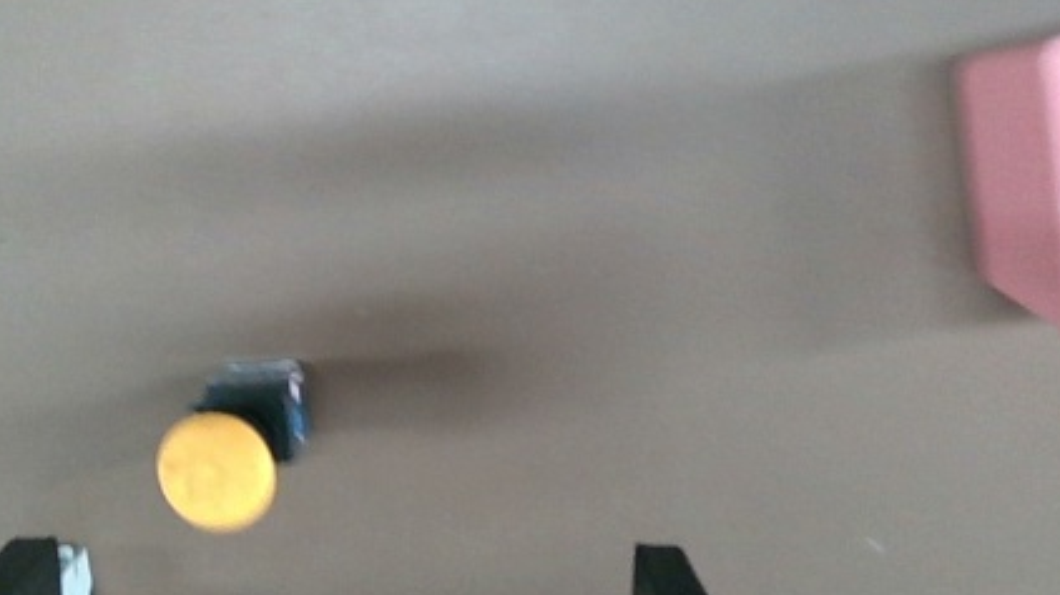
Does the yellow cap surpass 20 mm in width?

yes

